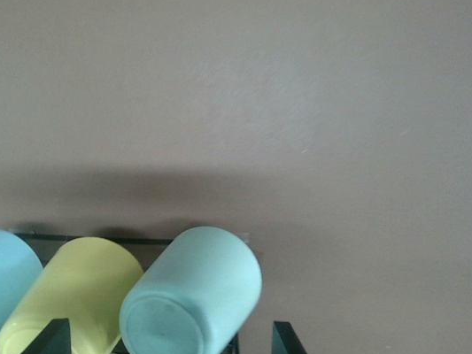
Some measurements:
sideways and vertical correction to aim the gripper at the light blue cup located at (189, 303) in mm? 7 millimeters to the right / 6 millimeters up
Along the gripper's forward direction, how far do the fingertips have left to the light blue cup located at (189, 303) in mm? 16 millimeters
